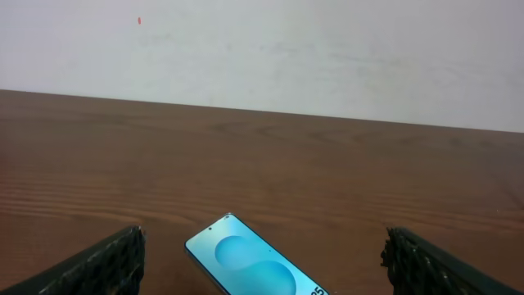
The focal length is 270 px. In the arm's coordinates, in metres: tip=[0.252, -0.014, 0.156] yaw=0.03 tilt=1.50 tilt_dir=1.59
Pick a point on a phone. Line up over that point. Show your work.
Phone: at (245, 261)
Where the gripper would land: below the picture
Gap right in the picture ~ 0.000 m
Gap up in the picture ~ 0.107 m
Picture right, in the arm's axes = (cos(yaw), sin(yaw)) = (cos(0.03), sin(0.03)) = (1.000, 0.030)
Picture up, in the arm's axes = (-sin(yaw), cos(yaw)) = (-0.030, 1.000)
Move = gap right * picture right + gap up * picture up = 0.000 * (1.000, 0.030) + 0.107 * (-0.030, 1.000) = (-0.003, 0.107) m
Target = tip + move = (0.252, -0.014) + (-0.003, 0.107) = (0.249, 0.093) m
Distance to move = sqrt((-0.003)**2 + 0.107**2) = 0.107 m
Lined up already (within 0.02 m)? 0.107 >= 0.02, so no
